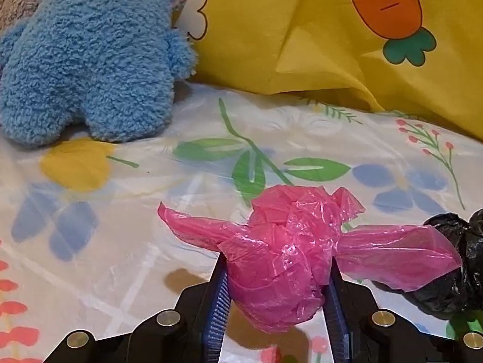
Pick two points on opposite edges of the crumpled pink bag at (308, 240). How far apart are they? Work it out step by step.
Real size ≈ 4.5 cm
Edges: (300, 186), (320, 308)
Size in pixels = sqrt((320 - 300)^2 + (308 - 186)^2) = 124 px
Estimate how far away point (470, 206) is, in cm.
27.0
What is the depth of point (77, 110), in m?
0.22
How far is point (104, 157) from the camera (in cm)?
20.9
